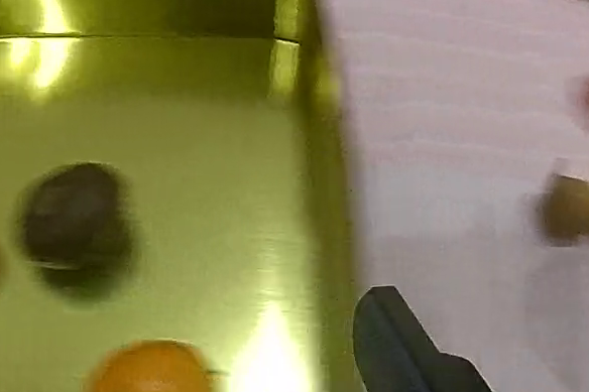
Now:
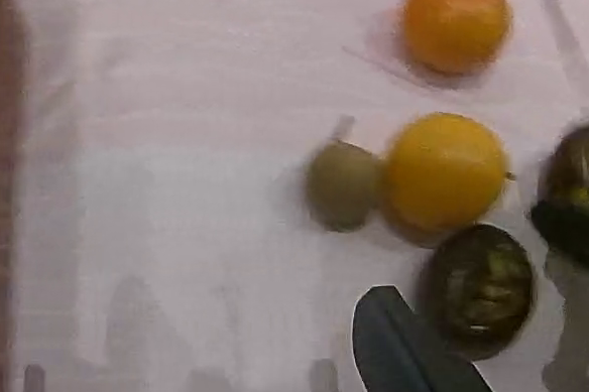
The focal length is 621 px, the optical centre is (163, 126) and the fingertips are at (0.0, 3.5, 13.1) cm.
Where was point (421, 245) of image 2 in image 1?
out of view
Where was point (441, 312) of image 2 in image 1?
out of view
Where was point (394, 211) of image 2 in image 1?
out of view
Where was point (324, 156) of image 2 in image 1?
[557, 189]
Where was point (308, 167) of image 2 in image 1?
[540, 196]
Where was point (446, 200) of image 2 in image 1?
out of view
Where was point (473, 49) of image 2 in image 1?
out of view
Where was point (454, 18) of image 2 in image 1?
out of view
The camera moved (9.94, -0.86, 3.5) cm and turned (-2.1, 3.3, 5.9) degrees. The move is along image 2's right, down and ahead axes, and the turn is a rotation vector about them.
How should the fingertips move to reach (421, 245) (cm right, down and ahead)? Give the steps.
Same point in image 1: out of view, so can't triangulate
Depth by eye ~ 18.4 cm
Right of the camera ~ 8.2 cm
Down from the camera ~ 3.8 cm
Offset = (right, down, depth) - fingertips = (8.2, 3.8, 18.4) - (0.0, 3.5, 13.1) = (8.2, 0.3, 5.3) cm
If I closed now, would that point be between the fingertips? no
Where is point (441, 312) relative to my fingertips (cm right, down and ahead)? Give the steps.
Same point in image 1: out of view, so can't triangulate
Depth by eye ~ 15.8 cm
Right of the camera ~ 7.9 cm
Down from the camera ~ 5.3 cm
Offset = (right, down, depth) - fingertips = (7.9, 5.3, 15.8) - (0.0, 3.5, 13.1) = (7.9, 1.8, 2.7) cm
If I closed now, would that point be between the fingertips? no
